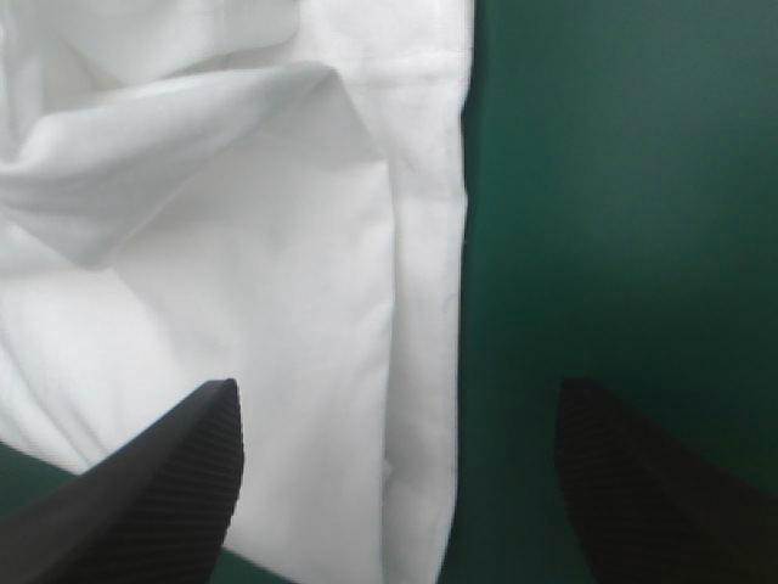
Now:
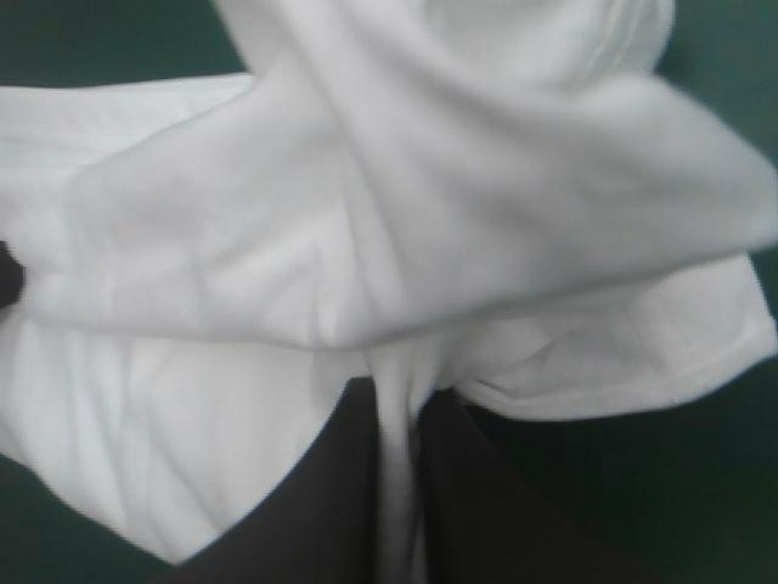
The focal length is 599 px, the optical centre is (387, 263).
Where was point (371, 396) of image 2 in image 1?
on the gripper
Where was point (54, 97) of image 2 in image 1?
out of view
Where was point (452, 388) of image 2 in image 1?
moved
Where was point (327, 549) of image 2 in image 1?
on the gripper
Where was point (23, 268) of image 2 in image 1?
out of view
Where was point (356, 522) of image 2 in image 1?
on the gripper
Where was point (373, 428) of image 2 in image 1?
on the gripper
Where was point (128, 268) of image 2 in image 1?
out of view
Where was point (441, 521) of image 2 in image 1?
on the gripper
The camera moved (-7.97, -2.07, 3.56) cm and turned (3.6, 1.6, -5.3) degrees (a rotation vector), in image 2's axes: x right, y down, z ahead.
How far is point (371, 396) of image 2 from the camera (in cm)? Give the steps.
In image 1: it moves with the camera, so can't triangulate
Depth by eye ~ 10.7 cm
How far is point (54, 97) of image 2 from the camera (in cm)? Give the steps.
In image 1: out of view, so can't triangulate
Depth by eye ~ 21.1 cm
